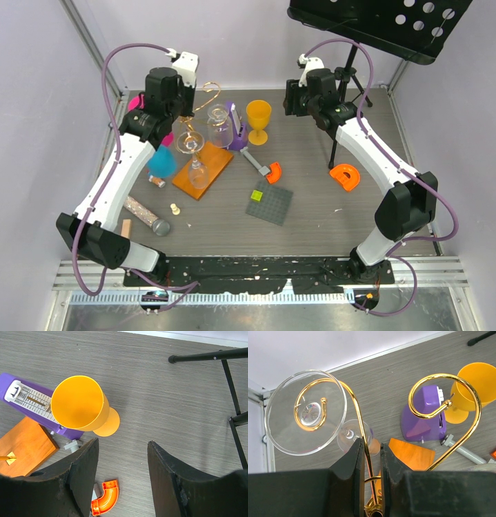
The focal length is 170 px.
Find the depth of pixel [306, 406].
approximately 141 millimeters
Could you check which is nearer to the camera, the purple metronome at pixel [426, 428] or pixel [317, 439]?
pixel [317, 439]
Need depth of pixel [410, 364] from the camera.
approximately 522 millimeters
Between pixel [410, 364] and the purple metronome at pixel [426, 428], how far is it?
approximately 255 millimeters
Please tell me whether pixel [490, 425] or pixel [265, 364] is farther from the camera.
pixel [265, 364]
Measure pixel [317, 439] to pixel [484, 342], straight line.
approximately 587 millimeters
